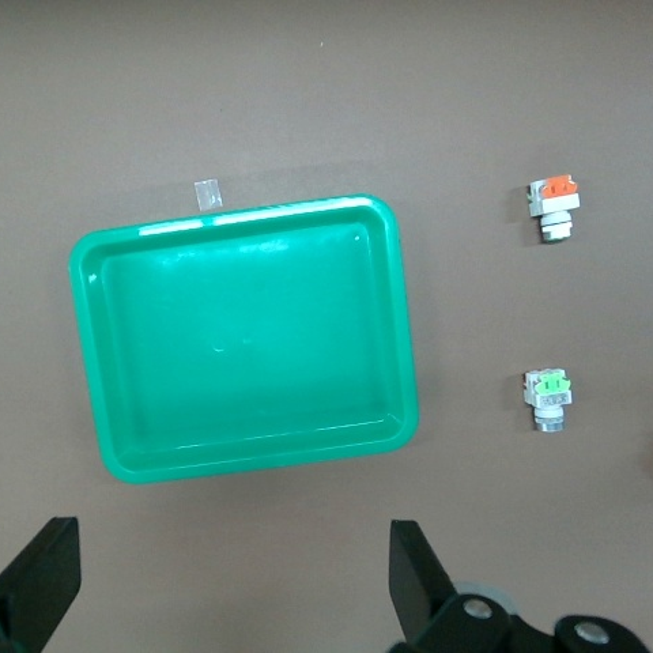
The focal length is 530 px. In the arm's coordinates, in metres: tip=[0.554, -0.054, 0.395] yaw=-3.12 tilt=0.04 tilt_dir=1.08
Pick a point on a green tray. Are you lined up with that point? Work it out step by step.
Green tray: pixel (245, 333)
Where the gripper would land: (266, 345)
Error right in the picture ≈ -0.023 m
Error up in the picture ≈ 0.012 m
Picture right, in the arm's axes = (cos(yaw), sin(yaw)) = (cos(-3.12), sin(-3.12)) = (-1.000, -0.022)
Picture up, in the arm's axes = (-sin(yaw), cos(yaw)) = (0.022, -1.000)
Move = error right * picture right + error up * picture up = -0.023 * (-1.000, -0.022) + 0.012 * (0.022, -1.000) = (0.023, -0.011) m
Goal = tip + move = (0.554, -0.054) + (0.023, -0.011) = (0.577, -0.065) m
Length of the move = sqrt(0.023^2 + (-0.011)^2) = 0.025 m
Lined up (within 0.02 m)? 0.025 >= 0.02, so no
